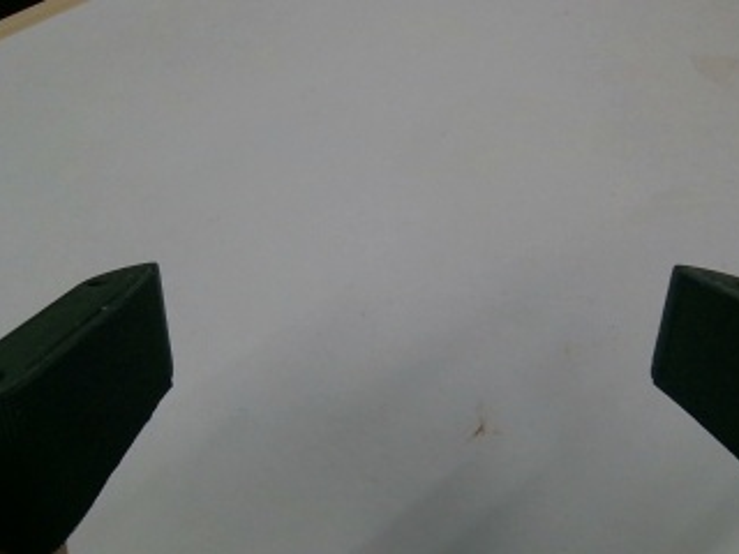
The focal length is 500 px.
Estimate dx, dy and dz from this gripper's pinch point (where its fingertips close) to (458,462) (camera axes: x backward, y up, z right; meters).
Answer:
(-0.028, -0.046, 0.014)

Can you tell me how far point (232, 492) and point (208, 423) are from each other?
2.4 cm

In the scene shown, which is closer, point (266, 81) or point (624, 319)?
point (624, 319)

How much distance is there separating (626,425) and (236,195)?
169 millimetres

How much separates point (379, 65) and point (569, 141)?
0.105m

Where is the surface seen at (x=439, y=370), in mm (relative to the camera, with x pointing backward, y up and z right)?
(-157, -29, 22)

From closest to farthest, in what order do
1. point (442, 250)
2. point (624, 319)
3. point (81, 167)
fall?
point (624, 319) → point (442, 250) → point (81, 167)

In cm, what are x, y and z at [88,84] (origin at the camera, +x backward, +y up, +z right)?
(-28.4, 11.0, -16.0)

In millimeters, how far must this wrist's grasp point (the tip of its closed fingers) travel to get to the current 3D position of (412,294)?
62

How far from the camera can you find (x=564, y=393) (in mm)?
148

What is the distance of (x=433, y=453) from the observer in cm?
14.3

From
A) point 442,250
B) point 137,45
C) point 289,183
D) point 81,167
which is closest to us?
point 442,250

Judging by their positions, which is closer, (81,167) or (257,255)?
(257,255)

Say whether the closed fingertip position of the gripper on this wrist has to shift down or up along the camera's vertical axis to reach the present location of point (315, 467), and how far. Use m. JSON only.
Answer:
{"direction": "down", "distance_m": 0.049}

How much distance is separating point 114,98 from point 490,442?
26.1 centimetres

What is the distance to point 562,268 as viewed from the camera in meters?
0.172

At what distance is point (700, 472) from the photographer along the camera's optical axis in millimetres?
131

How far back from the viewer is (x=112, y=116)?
10.35 inches

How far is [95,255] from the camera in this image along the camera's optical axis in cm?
20.7

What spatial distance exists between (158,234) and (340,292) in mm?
86

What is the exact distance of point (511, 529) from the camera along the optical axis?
130 millimetres

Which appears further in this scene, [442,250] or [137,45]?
[137,45]

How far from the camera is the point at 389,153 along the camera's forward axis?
0.217 m

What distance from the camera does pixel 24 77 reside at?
29.7 cm

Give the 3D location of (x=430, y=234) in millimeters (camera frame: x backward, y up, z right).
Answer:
(-188, 16, 23)

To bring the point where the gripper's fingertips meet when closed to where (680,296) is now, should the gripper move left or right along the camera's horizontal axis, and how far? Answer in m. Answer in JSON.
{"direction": "right", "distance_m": 0.042}

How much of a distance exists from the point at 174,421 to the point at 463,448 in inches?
3.58
